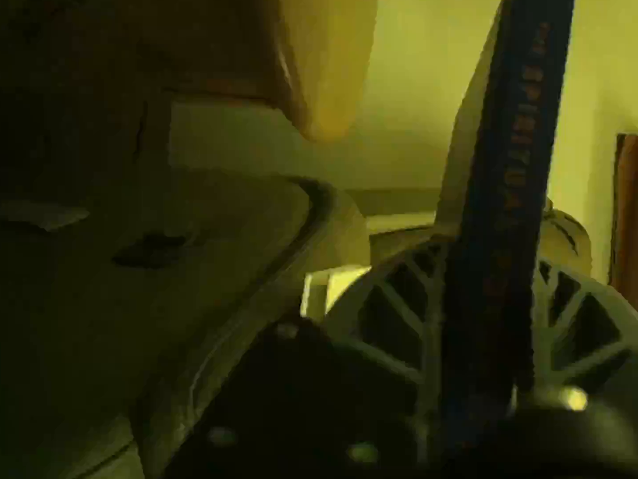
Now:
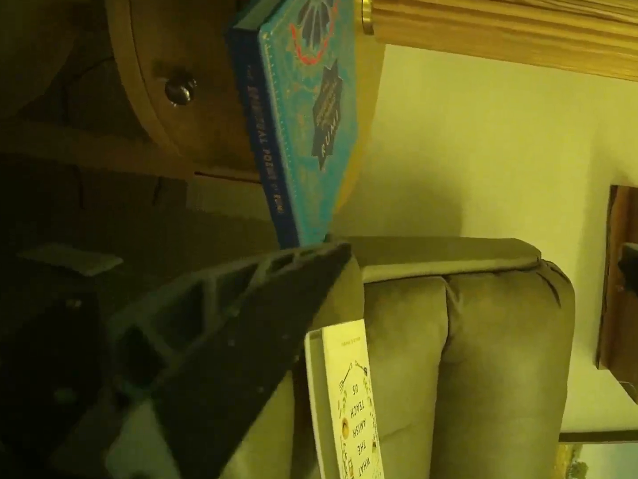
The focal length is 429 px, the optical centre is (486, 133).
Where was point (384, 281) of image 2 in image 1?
[390, 232]
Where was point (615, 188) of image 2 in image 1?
[622, 137]
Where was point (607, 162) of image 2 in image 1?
[614, 110]
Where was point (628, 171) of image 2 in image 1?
[636, 118]
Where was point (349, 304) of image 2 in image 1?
[354, 251]
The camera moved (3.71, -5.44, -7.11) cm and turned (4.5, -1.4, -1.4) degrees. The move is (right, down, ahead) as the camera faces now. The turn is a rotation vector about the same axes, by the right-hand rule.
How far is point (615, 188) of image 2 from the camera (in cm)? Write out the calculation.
Match in image 1: (622, 137)
Lens distortion: small
Corrected for the turn = (622, 137) rotated by (-4.5, 1.4, 1.4) degrees = (634, 174)
Parallax in x = 634 - 615 = 19 px
Pixels from centre = 634 - 486 = 148 px
Depth = (focal length × move right - pixels from centre × move ahead) / parallax = (429 × 3.71 - 148 × (-7.11)) / 19 = (1591.59 - (-1052.28)) / 19 = 2643.87 / 19 = 139.2 cm
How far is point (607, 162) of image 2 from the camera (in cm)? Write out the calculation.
Match in image 1: (614, 110)
Lens distortion: small
Corrected for the turn = (614, 110) rotated by (-4.5, 1.4, 1.4) degrees = (626, 147)
Parallax in x = 626 - 607 = 19 px
Pixels from centre = 626 - 486 = 140 px
Depth = (focal length × move right - pixels from centre × move ahead) / parallax = (429 × 3.71 - 140 × (-7.11)) / 19 = (1591.59 - (-995.4)) / 19 = 2586.99 / 19 = 136.2 cm
